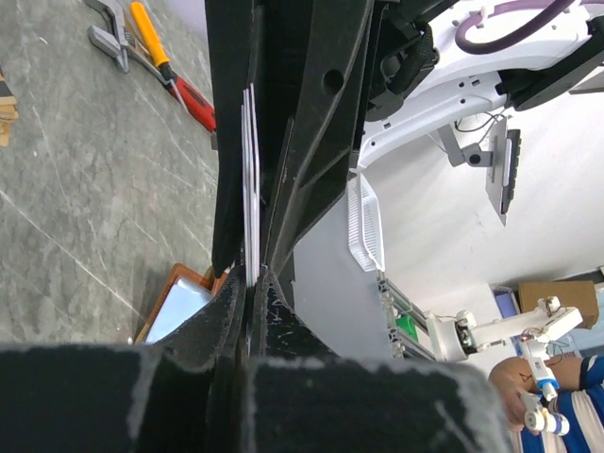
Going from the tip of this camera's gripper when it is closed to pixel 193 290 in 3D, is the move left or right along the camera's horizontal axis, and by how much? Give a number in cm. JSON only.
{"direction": "left", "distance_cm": 8.0}

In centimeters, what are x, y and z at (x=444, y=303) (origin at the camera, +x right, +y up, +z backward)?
(85.9, -46.8, -253.8)

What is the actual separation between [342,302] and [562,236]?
168.6cm

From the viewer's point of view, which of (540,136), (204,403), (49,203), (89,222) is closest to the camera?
(204,403)

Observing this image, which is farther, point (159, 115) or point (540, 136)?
point (540, 136)

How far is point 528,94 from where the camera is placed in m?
0.449

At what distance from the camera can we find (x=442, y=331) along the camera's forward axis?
3.717ft

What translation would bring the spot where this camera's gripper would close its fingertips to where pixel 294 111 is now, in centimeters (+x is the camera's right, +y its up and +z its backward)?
(1.4, 6.4, -1.5)

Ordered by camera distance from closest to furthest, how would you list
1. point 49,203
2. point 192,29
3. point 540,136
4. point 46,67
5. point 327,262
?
point 49,203, point 46,67, point 192,29, point 327,262, point 540,136

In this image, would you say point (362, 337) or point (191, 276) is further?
point (362, 337)

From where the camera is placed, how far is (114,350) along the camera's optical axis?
33 mm

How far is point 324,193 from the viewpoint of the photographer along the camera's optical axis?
19.5cm

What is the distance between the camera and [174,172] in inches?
18.25

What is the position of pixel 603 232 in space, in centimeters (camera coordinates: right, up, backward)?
(141.2, -2.9, -200.2)

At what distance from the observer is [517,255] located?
83.23 inches

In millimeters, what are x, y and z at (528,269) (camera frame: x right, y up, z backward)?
(1240, -236, -2314)

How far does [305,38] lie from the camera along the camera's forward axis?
0.160 metres

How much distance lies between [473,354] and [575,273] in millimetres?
1657

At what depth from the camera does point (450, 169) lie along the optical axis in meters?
1.390

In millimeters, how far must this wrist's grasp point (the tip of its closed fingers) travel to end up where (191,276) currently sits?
230

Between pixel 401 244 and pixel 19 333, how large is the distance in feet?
5.564

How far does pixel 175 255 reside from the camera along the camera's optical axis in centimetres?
41.1

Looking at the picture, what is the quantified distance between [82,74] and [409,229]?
1487 mm

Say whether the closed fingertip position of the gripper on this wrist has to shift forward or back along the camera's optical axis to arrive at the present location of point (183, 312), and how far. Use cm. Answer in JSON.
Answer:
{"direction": "forward", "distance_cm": 20.4}

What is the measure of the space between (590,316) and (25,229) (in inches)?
103.14

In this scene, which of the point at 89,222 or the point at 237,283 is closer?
the point at 237,283

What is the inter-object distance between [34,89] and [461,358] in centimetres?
110.8
